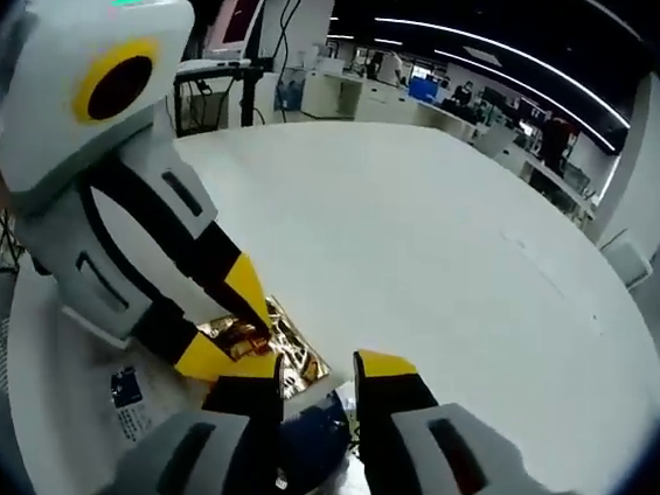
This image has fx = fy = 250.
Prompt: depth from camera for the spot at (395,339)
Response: Estimated at 15.5 centimetres.

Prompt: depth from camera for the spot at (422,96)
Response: Estimated at 210.5 centimetres.

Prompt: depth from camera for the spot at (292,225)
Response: Estimated at 22.2 centimetres.

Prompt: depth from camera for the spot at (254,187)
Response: Estimated at 25.9 centimetres.

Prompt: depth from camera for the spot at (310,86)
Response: Estimated at 293.8 centimetres.

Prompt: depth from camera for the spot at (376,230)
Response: Estimated at 24.2 centimetres.

